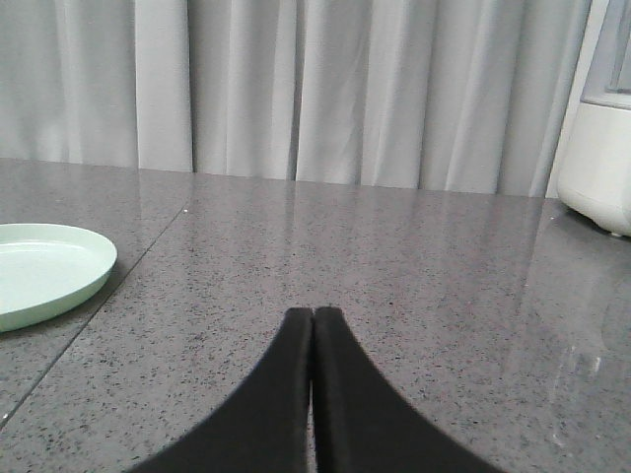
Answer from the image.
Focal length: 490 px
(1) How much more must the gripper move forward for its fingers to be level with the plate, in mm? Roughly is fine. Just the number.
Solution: 306
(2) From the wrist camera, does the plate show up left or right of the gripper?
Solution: left
